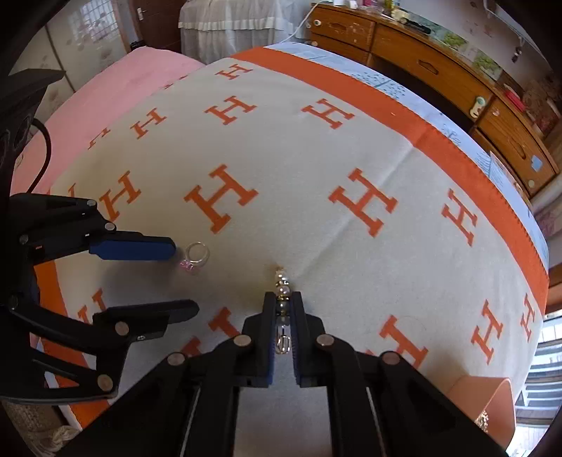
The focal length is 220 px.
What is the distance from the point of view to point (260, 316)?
0.321 ft

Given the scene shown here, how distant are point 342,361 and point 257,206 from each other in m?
0.118

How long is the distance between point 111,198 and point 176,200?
3.32 inches

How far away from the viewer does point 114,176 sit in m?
0.170

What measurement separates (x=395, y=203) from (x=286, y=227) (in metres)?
0.092

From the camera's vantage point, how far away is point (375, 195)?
158 millimetres

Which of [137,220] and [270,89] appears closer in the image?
[137,220]

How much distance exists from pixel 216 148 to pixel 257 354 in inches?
6.74

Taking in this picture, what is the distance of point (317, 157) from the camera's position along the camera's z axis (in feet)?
0.559

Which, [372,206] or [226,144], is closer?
[372,206]

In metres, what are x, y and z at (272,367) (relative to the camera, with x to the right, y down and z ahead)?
(-0.004, 0.047, 0.071)

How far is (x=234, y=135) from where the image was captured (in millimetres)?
181

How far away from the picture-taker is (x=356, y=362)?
64mm

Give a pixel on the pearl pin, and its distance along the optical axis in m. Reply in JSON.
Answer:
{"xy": [281, 281], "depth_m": 0.130}

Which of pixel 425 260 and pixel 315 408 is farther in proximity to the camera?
pixel 425 260

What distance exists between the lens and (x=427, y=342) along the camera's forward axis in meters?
0.116

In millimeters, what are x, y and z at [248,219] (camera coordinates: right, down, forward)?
(-24, -16, 149)

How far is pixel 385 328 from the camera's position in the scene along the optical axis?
122 millimetres
